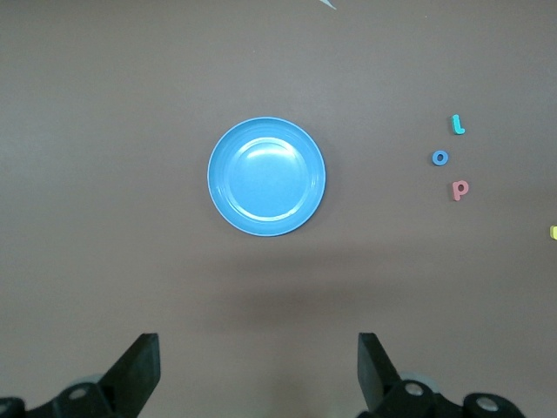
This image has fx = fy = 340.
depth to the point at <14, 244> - 24.7 inches
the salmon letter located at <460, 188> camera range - 22.1 inches
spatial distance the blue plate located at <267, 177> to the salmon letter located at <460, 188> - 12.8 inches
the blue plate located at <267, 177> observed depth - 22.7 inches
